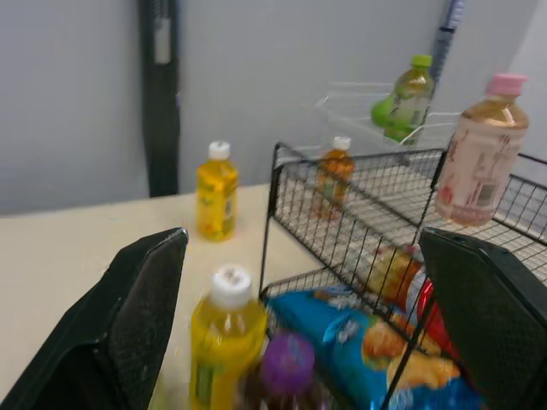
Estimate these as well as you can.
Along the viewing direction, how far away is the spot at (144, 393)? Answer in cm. Approx. 7.0 cm.
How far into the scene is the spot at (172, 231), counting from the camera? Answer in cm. Approx. 9.3 cm.
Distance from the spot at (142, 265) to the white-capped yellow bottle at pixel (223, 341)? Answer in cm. Approx. 19.1 cm.
